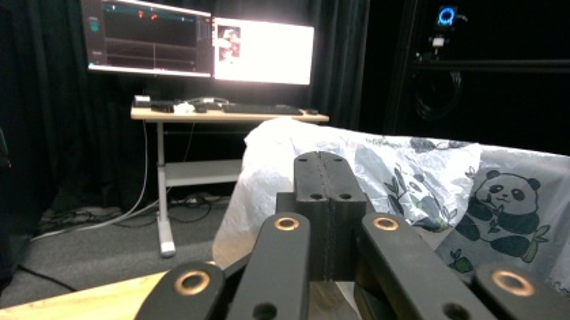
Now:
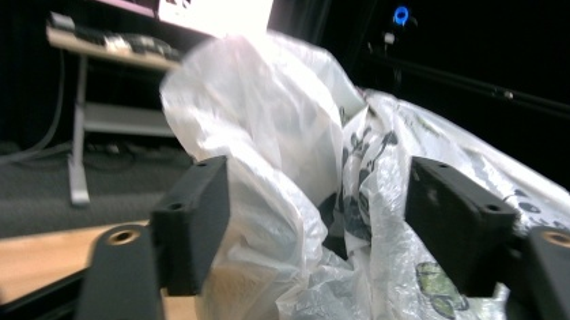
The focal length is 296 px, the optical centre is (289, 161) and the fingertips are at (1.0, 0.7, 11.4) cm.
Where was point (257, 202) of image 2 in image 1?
[255, 215]
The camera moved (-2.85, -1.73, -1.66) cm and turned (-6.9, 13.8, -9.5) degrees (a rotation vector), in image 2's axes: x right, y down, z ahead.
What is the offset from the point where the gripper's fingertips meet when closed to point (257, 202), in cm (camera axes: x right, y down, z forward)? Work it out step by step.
Same point in image 1: (255, 215)
Lens distortion: small
Without the rotation = (255, 215) rotated by (6.9, -13.8, 9.5) degrees = (174, 168)
Shift in x = 174 - 257 = -83 px
Pixels from centre = 174 - 289 = -115 px
Depth = (focal length * move right - pixels from centre * move ahead) / shift = (296 * (-2.85) - (-115) * (-1.66)) / (-83) = (-843.6 - 190.9) / (-83) = -1034.5 / (-83) = 12.5 cm
Right of the camera = (x - centre x) * depth / focal length = (257 - 289) * 12.5 / 296 = -1.4 cm
Down from the camera = (y - centre y) * depth / focal length = (202 - 161) * 12.5 / 296 = 1.7 cm
Offset = (right, down, depth) - fingertips = (-1.4, 1.7, 12.5) - (1.0, 0.7, 11.4) = (-2.4, 1.0, 1.1) cm
Between the fingers? maybe
